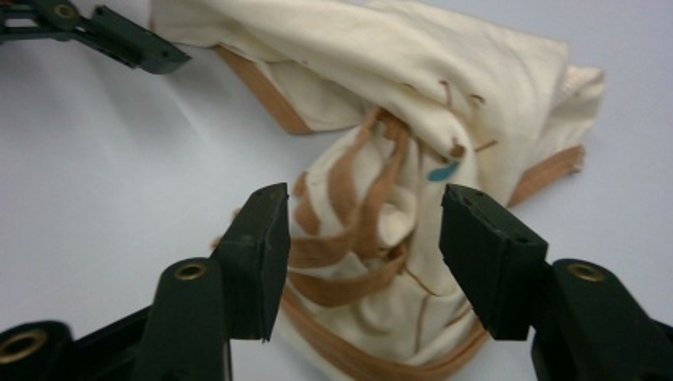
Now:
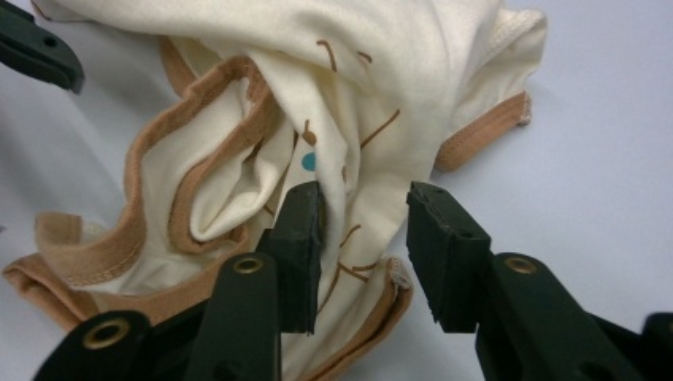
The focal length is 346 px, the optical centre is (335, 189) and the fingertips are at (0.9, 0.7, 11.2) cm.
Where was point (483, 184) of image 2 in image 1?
[536, 222]
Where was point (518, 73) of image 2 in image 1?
[576, 127]
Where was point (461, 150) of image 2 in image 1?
[520, 189]
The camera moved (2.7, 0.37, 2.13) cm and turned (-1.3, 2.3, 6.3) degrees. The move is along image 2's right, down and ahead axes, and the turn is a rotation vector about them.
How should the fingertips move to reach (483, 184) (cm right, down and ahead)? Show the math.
In image 1: (536, 222)
Lens distortion: small
Corrected for the turn = (536, 222) rotated by (1.3, -2.3, -6.3) degrees = (520, 192)
Parallax in x = 520 - 483 = 37 px
Pixels from centre = 520 - 335 = 185 px
Depth = (focal length × move right - pixels from centre × move ahead) / parallax = (346 × 2.7 - 185 × 2.13) / 37 = (934.2 - 394.05) / 37 = 540.15 / 37 = 14.6 cm
Right of the camera = (x - centre x) × depth / focal length = (483 - 335) × 14.6 / 346 = 6.2 cm
Down from the camera = (y - centre y) × depth / focal length = (184 - 189) × 14.6 / 346 = -0.2 cm
Offset = (right, down, depth) - fingertips = (6.2, -0.2, 14.6) - (0.9, 0.7, 11.2) = (5.3, -0.9, 3.4) cm
Would the fingertips close on that exact spot? no
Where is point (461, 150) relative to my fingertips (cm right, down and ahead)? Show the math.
In image 1: (520, 189)
Lens distortion: small
Corrected for the turn = (520, 189) rotated by (1.3, -2.3, -6.3) degrees = (501, 162)
Parallax in x = 501 - 461 = 40 px
Pixels from centre = 501 - 335 = 166 px
Depth = (focal length × move right - pixels from centre × move ahead) / parallax = (346 × 2.7 - 166 × 2.13) / 40 = (934.2 - 353.58) / 40 = 580.62 / 40 = 14.5 cm
Right of the camera = (x - centre x) × depth / focal length = (461 - 335) × 14.5 / 346 = 5.3 cm
Down from the camera = (y - centre y) × depth / focal length = (150 - 189) × 14.5 / 346 = -1.6 cm
Offset = (right, down, depth) - fingertips = (5.3, -1.6, 14.5) - (0.9, 0.7, 11.2) = (4.4, -2.3, 3.3) cm
Would the fingertips close on that exact spot? no
